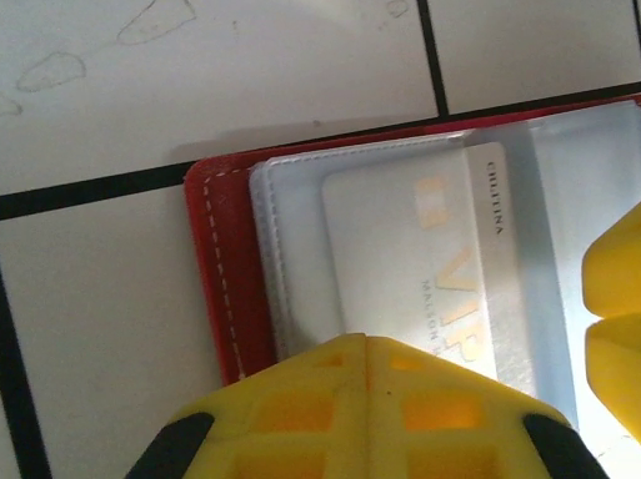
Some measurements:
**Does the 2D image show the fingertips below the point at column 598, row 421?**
no

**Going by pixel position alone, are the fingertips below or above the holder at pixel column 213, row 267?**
below

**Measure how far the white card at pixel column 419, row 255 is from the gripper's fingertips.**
2.6 centimetres

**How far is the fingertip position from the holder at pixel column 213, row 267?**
3.3 centimetres

